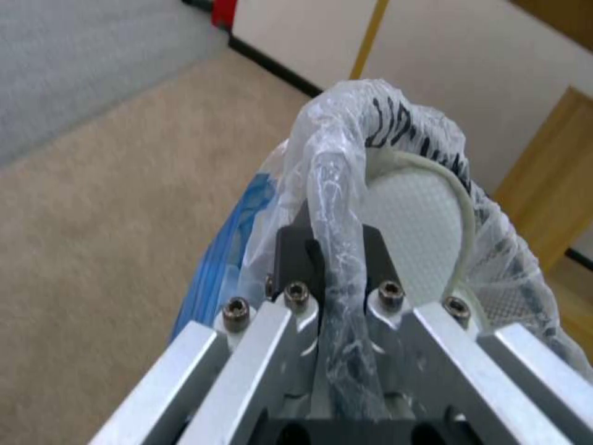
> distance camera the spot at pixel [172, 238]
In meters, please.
about 0.597 m
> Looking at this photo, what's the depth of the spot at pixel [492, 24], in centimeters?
about 115.1 cm
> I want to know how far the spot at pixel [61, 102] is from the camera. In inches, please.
about 28.3 in
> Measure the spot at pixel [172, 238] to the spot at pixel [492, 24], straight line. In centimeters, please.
about 131.0 cm
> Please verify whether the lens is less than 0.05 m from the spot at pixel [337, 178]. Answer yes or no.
no
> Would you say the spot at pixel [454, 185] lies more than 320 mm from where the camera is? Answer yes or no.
no
